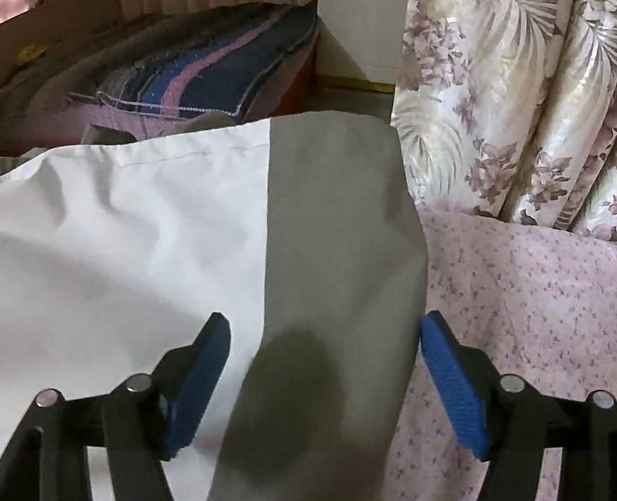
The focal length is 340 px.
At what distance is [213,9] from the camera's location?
2238 mm

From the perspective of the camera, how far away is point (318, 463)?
4.25 inches

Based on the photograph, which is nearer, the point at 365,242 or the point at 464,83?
the point at 365,242

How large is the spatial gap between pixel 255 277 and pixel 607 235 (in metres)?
0.377

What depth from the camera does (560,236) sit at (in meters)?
0.268

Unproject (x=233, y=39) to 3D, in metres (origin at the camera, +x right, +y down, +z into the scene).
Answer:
(-0.388, -1.033, 1.426)

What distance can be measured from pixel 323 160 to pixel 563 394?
22.2cm

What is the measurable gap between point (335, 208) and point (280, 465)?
0.114m

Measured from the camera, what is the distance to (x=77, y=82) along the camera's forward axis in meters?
1.188

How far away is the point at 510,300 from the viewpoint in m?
0.223

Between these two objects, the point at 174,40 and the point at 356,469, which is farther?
the point at 174,40

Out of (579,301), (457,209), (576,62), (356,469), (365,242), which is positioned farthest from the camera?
(457,209)

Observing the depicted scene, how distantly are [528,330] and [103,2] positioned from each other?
149.26 inches

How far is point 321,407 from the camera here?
0.120 metres

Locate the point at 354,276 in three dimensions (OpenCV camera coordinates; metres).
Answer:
(0.019, 0.011, 0.141)

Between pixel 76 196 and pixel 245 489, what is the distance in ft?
0.680

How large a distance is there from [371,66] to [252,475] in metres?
2.434

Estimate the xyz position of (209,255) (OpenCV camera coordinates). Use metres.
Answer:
(-0.053, 0.003, 0.178)

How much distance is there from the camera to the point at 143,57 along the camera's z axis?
127.5 cm

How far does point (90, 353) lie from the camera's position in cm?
14.9

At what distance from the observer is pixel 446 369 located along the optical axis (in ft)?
0.296

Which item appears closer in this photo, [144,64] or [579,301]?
[579,301]

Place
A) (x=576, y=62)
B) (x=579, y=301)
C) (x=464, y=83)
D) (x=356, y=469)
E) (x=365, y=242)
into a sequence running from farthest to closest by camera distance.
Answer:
(x=464, y=83)
(x=579, y=301)
(x=576, y=62)
(x=365, y=242)
(x=356, y=469)
